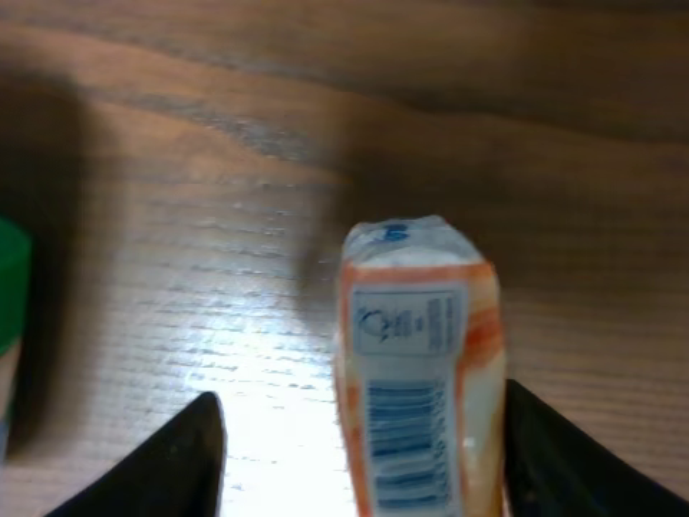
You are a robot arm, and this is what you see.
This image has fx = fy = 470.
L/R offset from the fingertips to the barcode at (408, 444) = 0.4 inches right
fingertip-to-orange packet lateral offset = 0.4 inches right
